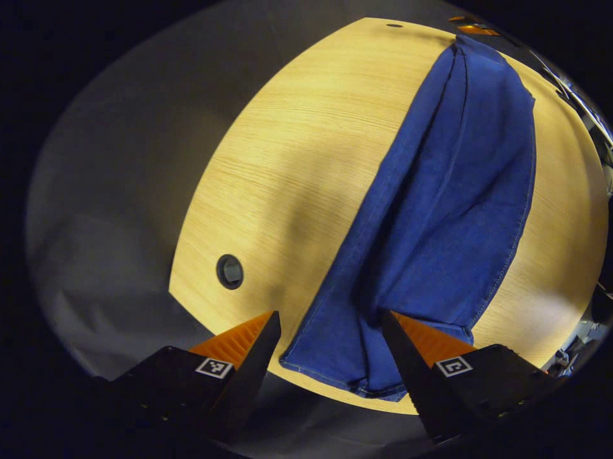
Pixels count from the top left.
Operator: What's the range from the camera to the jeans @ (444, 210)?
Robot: 6.4 inches.
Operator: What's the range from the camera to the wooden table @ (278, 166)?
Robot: 9.6 inches.
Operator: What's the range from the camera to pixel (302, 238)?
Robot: 8.6 inches.
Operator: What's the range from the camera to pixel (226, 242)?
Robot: 10.3 inches.
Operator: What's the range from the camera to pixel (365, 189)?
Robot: 7.8 inches.
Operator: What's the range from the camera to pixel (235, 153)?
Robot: 11.0 inches.
